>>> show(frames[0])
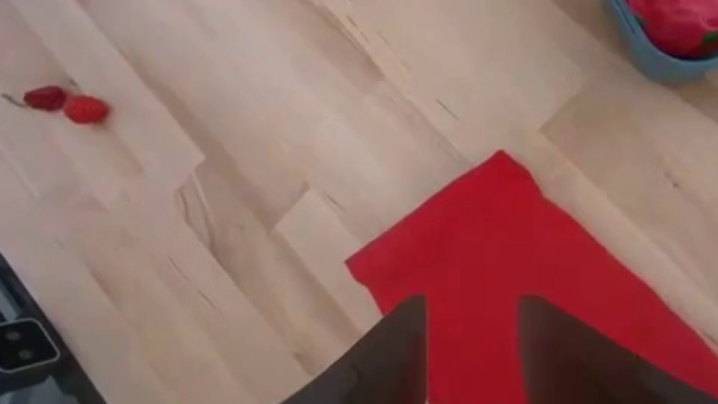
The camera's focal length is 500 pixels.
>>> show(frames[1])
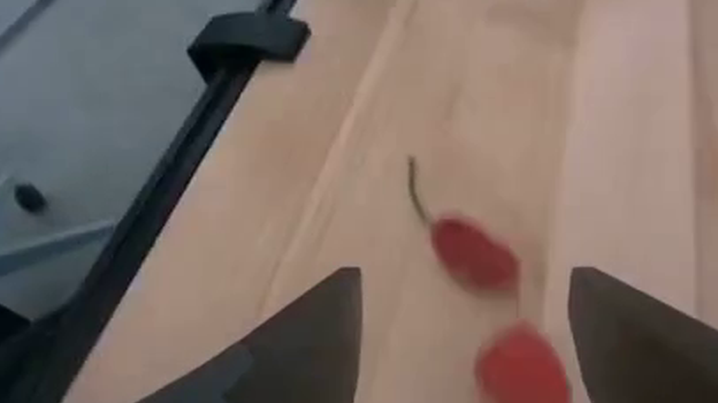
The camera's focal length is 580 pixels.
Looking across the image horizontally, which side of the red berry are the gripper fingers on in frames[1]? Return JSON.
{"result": "left"}
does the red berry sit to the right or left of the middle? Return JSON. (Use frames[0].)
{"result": "left"}
